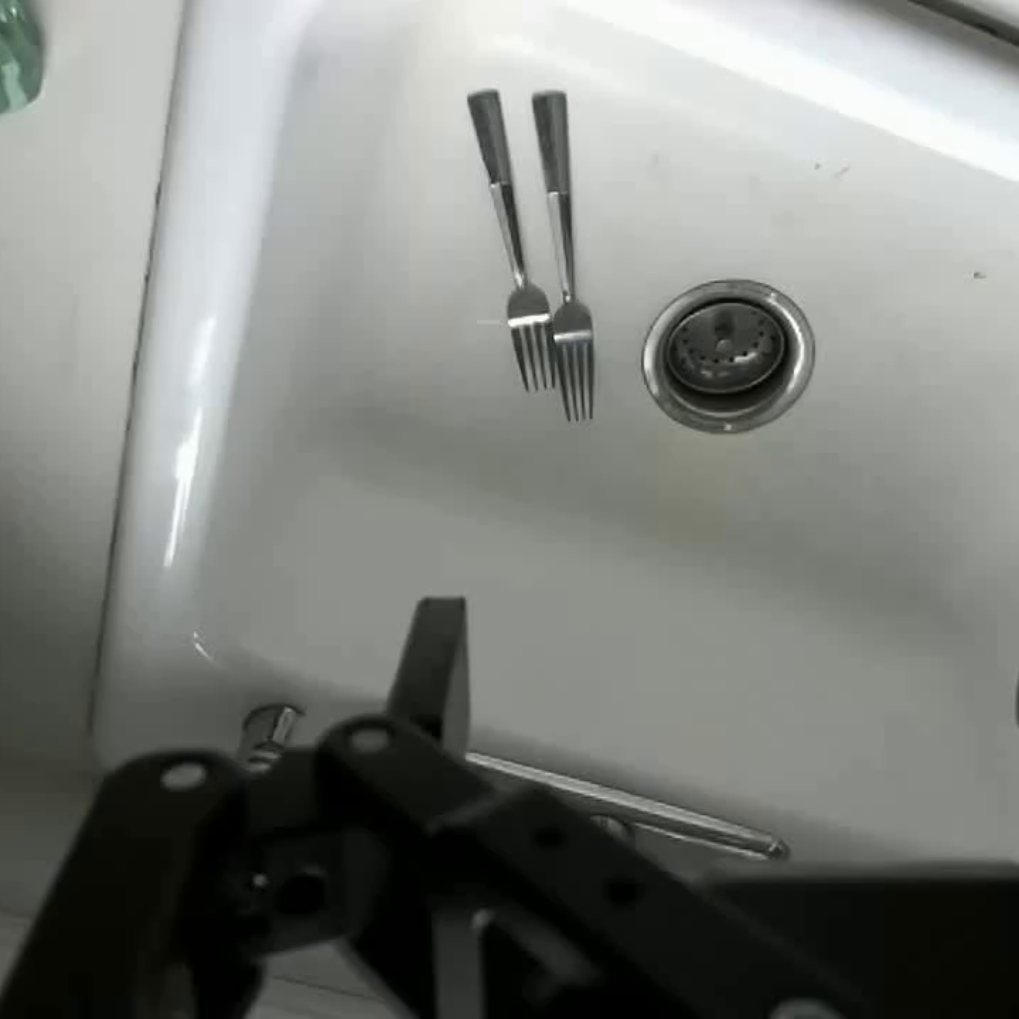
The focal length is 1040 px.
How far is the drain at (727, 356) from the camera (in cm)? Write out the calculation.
Actual span ≈ 11.4 cm
Edge pixels: (643, 356), (813, 356)
Apparent span = 813 - 643 = 170 px
Depth = focal length * actual span / apparent span = 1040 * 11.4 / 170 = 69.7 cm
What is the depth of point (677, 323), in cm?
68.8
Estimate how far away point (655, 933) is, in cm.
7.9
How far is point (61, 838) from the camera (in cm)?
63.1
